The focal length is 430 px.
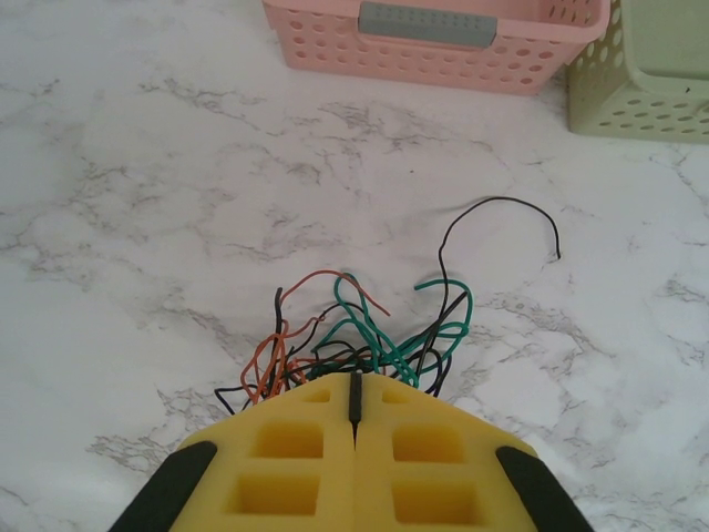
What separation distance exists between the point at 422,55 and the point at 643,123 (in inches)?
6.23

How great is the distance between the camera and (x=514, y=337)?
0.971 feet

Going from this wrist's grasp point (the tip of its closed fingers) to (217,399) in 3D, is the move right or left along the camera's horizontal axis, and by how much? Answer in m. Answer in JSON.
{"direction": "left", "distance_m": 0.091}

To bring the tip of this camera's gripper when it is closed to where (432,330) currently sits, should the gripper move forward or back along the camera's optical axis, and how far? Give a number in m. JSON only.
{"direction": "forward", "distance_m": 0.195}

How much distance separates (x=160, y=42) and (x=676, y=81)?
1.157 feet

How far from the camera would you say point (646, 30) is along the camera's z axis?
1.093 ft

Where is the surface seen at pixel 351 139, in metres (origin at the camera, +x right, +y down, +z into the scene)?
(-0.001, -0.094, 0.322)

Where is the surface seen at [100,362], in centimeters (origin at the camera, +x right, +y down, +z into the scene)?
(-17.2, 6.7, 29.2)

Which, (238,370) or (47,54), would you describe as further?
(47,54)

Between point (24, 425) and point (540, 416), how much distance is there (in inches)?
13.52

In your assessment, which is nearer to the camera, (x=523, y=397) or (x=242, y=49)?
(x=523, y=397)

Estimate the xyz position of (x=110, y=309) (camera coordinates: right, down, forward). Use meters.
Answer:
(-0.169, 0.031, 0.298)

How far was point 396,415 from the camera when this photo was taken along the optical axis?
0.242 ft

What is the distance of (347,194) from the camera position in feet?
1.030

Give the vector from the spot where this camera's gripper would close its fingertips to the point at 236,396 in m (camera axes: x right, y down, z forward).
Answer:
(-0.079, 0.058, 0.193)

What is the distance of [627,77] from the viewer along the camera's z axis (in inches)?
9.55

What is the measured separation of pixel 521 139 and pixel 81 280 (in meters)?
0.335

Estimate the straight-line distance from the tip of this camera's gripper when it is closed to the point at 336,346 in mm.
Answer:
201

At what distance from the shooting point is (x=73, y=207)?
31.1cm

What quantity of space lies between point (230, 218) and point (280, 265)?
50mm

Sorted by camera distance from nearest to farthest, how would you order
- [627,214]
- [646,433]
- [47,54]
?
[646,433] → [627,214] → [47,54]

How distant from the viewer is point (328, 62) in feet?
1.024

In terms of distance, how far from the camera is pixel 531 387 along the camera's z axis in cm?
29.0

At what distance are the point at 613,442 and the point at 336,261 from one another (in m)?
0.222

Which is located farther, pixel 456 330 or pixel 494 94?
pixel 494 94

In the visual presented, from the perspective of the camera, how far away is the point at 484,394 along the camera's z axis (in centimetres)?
28.9

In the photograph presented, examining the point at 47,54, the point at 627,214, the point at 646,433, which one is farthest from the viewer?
the point at 47,54
